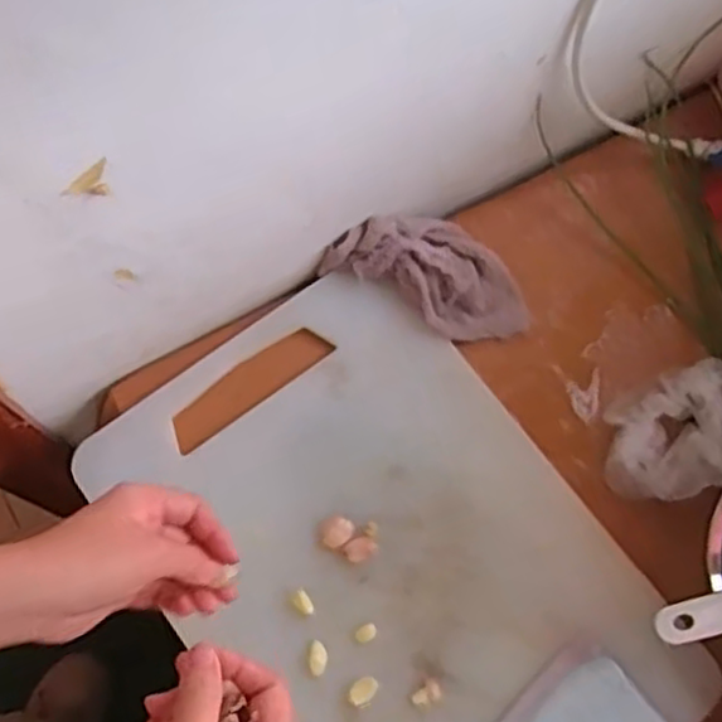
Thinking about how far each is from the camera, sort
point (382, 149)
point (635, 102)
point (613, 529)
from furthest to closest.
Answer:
point (635, 102)
point (613, 529)
point (382, 149)

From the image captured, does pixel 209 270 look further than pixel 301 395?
No

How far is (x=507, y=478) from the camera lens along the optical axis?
1.949ft

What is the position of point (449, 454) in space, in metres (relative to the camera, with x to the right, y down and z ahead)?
(0.061, 0.064, 0.599)

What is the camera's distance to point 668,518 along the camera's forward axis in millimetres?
580

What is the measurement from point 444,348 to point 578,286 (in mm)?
135

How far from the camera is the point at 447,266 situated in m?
0.61

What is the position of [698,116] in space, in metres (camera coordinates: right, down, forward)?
(0.269, -0.195, 0.700)

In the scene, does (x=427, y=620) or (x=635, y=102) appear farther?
(x=635, y=102)

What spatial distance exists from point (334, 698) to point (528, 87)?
40.7 cm

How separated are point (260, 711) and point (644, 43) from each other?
486 millimetres

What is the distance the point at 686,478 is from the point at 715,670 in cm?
12.2

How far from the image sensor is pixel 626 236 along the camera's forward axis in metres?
0.69

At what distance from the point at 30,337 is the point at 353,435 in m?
0.23

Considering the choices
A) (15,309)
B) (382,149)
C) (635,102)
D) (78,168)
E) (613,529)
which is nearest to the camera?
(78,168)

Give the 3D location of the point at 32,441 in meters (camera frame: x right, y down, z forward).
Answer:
(-0.226, 0.055, 0.585)

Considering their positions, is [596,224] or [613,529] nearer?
[613,529]

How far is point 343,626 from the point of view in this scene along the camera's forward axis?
0.56 m

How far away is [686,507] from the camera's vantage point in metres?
0.58

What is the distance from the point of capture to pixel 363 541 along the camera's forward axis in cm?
57.1

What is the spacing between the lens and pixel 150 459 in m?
0.58

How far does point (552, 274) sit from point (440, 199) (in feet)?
0.36

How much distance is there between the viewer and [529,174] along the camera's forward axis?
0.69 metres
